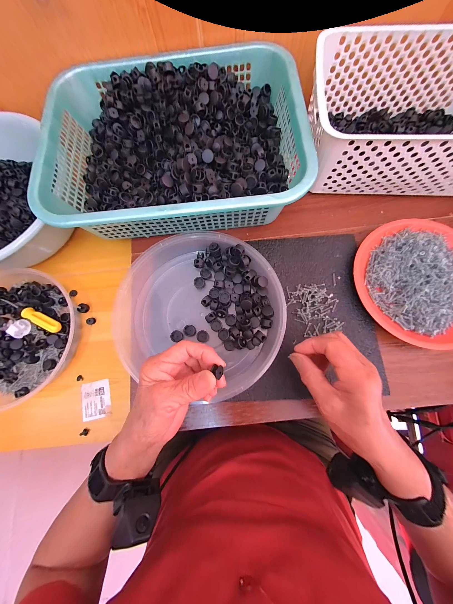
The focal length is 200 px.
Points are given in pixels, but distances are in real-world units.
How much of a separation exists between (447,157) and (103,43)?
0.533 m

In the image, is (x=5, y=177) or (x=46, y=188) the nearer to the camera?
(x=46, y=188)

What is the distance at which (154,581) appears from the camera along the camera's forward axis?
0.177 metres

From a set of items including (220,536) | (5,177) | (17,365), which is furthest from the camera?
(5,177)

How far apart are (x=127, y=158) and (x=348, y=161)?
348mm

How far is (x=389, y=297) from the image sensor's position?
0.300 metres

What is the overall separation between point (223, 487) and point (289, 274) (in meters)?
0.320

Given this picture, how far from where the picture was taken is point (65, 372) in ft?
1.123

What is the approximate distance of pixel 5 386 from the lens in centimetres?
32.7

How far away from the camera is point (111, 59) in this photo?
314 millimetres

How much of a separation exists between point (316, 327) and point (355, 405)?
5.14 inches

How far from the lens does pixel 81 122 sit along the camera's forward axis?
1.144 ft

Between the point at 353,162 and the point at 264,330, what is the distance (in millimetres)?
274

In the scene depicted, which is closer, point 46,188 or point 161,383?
point 161,383

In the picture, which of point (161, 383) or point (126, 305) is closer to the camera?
point (161, 383)

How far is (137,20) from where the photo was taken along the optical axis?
0.950 feet

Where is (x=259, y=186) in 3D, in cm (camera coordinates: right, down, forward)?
(4.7, -16.4, 27.8)

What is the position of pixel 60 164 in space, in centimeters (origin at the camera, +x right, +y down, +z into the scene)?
(-25.8, -21.3, 30.4)

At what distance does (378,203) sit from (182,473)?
0.569 metres

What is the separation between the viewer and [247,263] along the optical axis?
0.291 meters

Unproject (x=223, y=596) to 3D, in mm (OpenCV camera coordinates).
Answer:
(-3, 251, 167)

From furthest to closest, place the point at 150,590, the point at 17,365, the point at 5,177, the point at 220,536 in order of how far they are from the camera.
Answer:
the point at 5,177
the point at 17,365
the point at 220,536
the point at 150,590

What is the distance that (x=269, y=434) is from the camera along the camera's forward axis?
1.211 feet
